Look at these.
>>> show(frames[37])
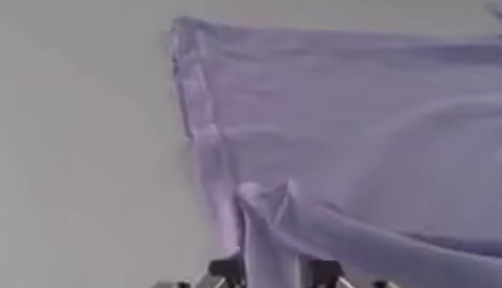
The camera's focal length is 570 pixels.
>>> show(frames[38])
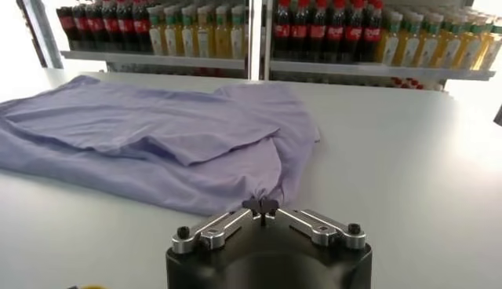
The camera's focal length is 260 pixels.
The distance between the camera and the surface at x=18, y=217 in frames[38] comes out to 10 in.
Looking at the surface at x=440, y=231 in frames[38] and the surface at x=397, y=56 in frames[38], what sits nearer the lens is the surface at x=440, y=231 in frames[38].
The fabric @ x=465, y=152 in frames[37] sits 15 in from the camera.
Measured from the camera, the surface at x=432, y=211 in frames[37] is 13 in away.
